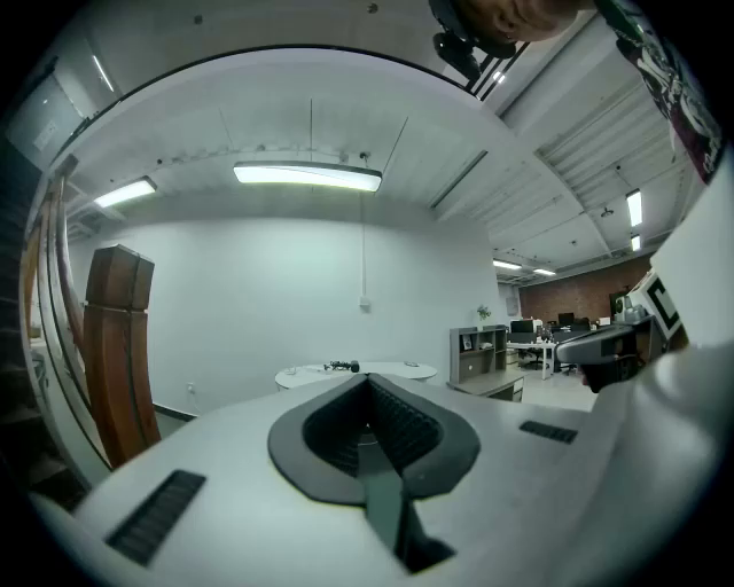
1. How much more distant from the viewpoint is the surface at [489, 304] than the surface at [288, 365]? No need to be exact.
63 centimetres
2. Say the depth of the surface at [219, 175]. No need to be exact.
130 centimetres
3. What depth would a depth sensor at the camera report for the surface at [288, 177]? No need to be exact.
113 centimetres
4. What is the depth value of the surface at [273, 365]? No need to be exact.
136 centimetres
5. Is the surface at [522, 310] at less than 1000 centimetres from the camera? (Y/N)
Y
